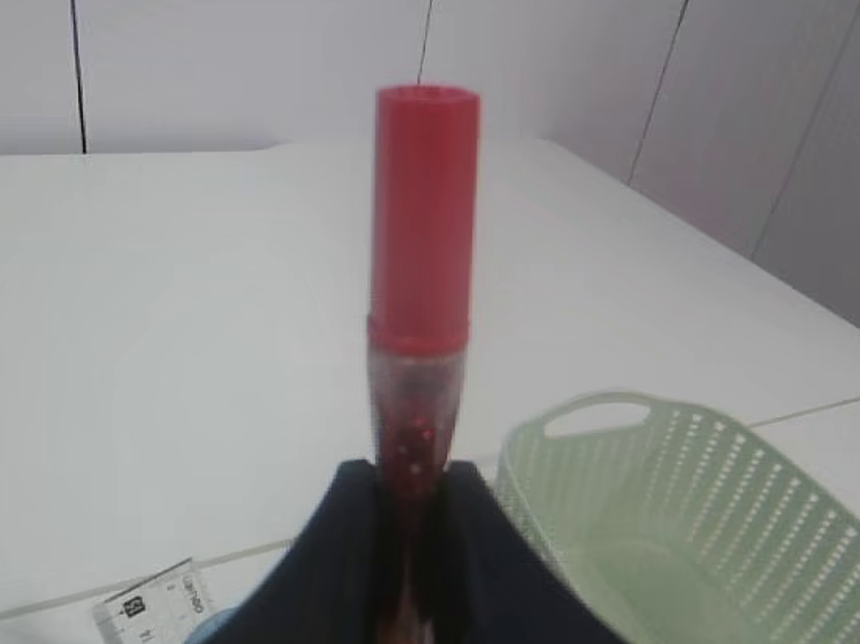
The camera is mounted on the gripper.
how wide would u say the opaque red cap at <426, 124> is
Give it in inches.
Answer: about 0.5 in
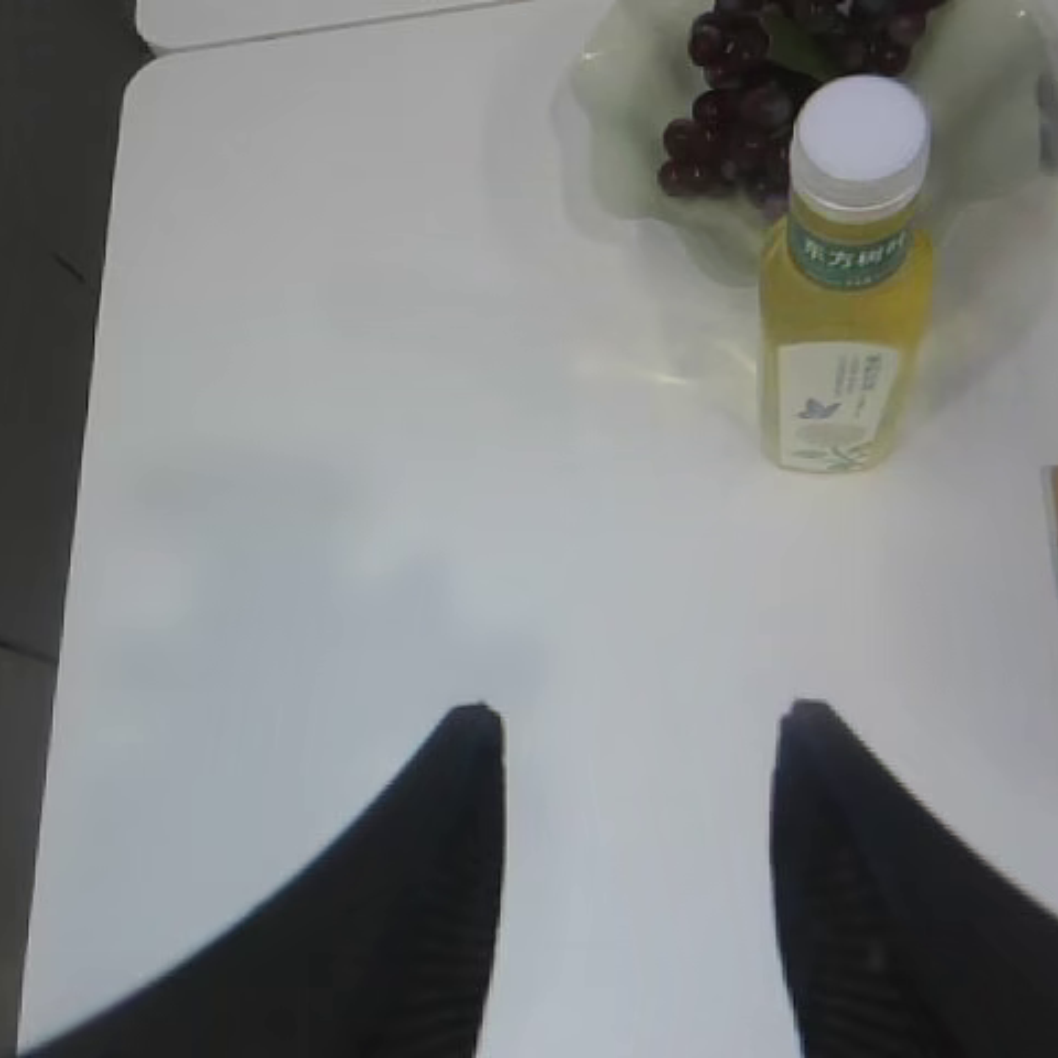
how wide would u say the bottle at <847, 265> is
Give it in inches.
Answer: about 2.3 in
